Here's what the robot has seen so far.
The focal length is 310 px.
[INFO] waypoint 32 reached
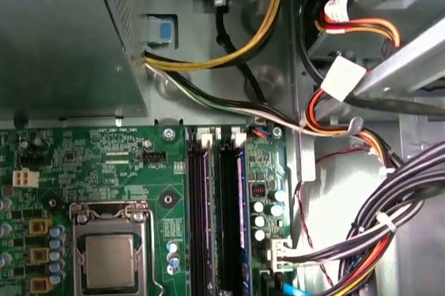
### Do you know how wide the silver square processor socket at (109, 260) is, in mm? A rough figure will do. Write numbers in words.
thirty-one millimetres

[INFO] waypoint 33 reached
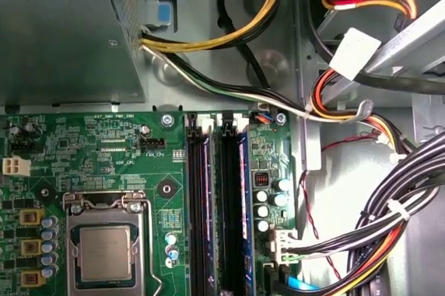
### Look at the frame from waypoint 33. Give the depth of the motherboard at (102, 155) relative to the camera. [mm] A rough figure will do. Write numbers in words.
one hundred ninety-two millimetres

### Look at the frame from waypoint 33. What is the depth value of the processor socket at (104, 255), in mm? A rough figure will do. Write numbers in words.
one hundred eighty-three millimetres

